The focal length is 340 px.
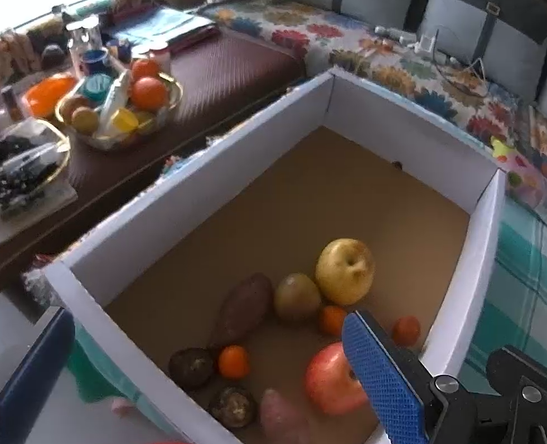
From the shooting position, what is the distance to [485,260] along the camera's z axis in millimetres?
302

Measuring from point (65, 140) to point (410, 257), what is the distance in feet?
1.828

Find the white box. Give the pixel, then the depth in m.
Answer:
[77, 268], 0.252 m

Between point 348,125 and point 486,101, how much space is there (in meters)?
0.763

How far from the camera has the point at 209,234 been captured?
1.284 ft

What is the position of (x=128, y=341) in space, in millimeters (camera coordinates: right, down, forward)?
(-96, 83, 210)

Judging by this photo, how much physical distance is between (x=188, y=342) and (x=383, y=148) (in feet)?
1.304

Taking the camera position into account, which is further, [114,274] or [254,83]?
[254,83]

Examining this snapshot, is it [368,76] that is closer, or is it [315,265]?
[315,265]

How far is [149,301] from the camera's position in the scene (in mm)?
330

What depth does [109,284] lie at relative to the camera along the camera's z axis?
0.995 ft

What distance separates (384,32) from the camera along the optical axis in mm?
1119

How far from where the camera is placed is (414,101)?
0.904 metres

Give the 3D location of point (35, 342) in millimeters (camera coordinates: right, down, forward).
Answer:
(-61, 33, 71)

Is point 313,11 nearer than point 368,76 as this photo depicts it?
No

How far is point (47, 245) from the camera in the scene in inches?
18.24

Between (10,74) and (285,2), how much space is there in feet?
3.666

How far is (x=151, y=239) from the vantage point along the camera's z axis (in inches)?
12.91
